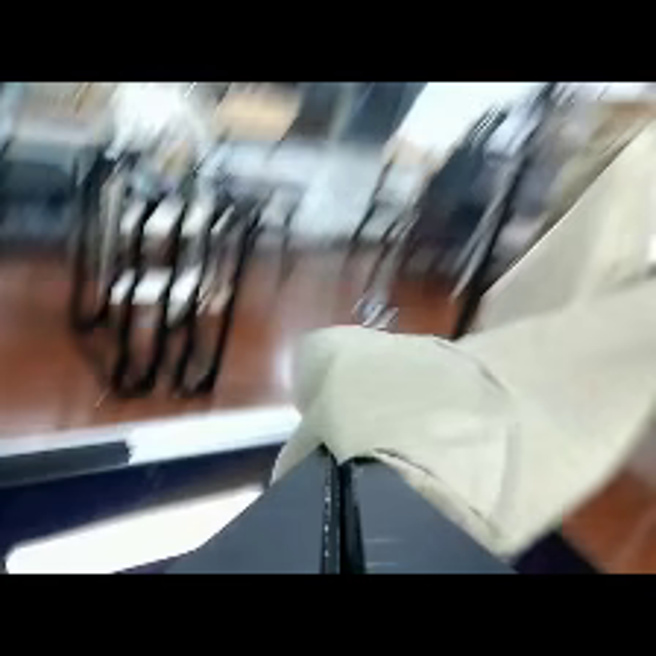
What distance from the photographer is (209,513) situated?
1041mm
